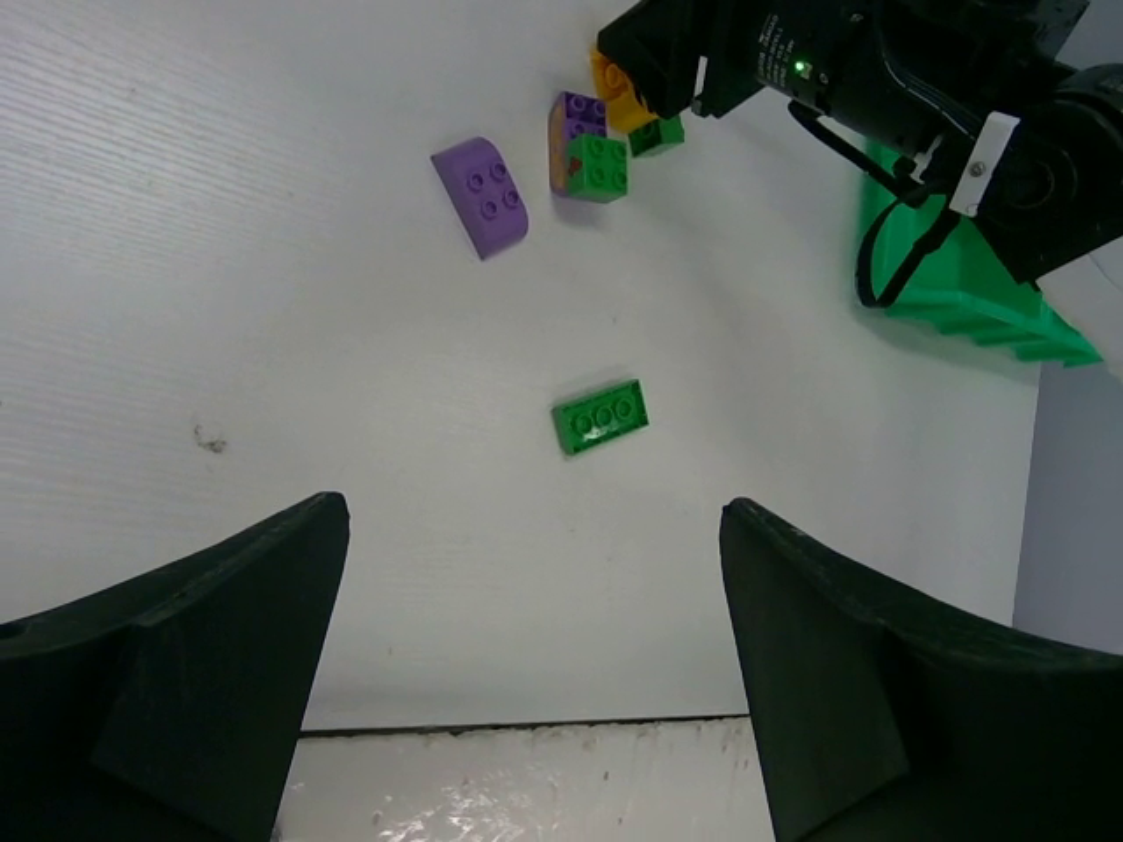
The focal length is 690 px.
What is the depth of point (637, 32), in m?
0.374
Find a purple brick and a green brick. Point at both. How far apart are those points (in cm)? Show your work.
Purple brick: at (474, 174), depth ~ 36.7 cm
Green brick: at (593, 420), depth ~ 42.4 cm
Difference in the image plane ~ 14.7 cm
Depth difference = 42.4 - 36.7 = 5.7 cm
Distance = sqrt(difference in the image plane**2 + depth difference**2) = sqrt(14.7**2 + 5.7**2) = 15.8 cm
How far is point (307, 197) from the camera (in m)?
0.344
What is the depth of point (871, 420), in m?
0.592
